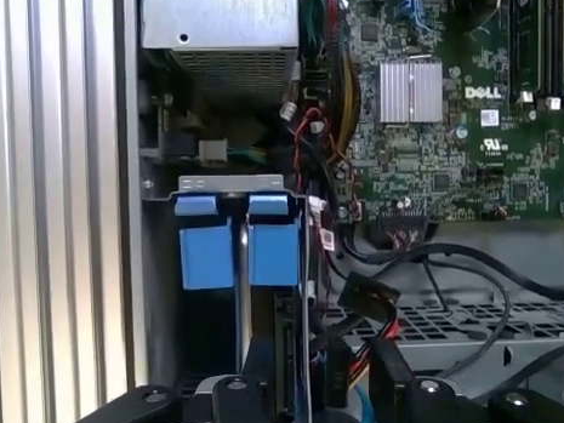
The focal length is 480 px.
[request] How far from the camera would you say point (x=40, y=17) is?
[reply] Its depth is about 349 millimeters.
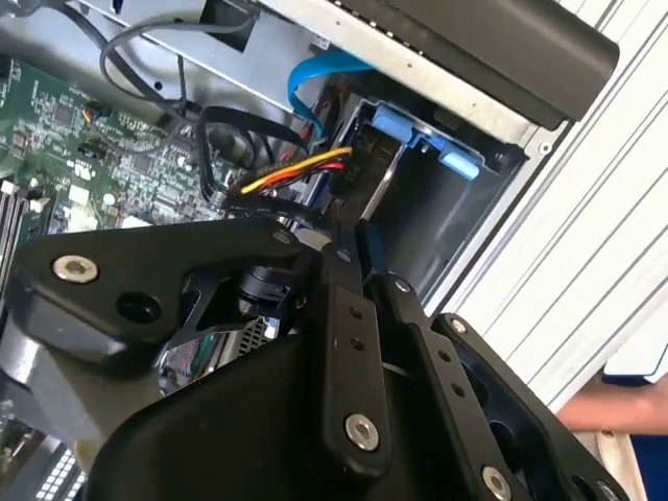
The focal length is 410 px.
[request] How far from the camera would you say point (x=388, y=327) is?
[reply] Its depth is about 109 millimeters.
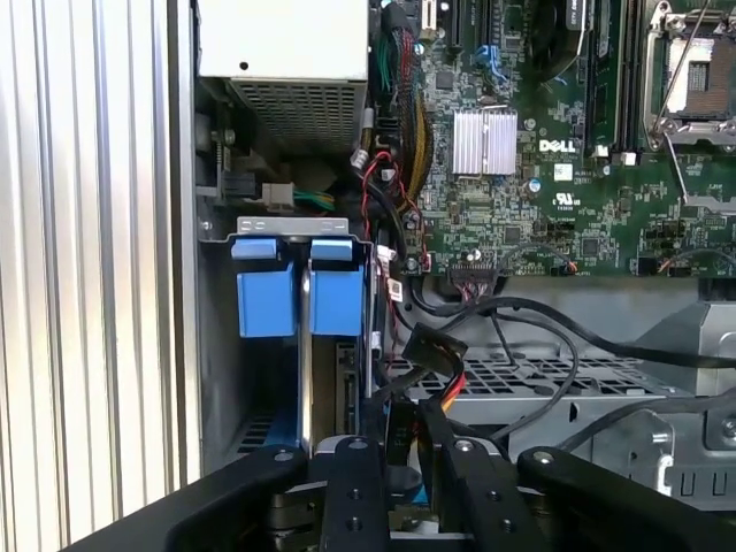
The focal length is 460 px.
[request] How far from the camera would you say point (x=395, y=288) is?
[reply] Its depth is about 284 millimeters.
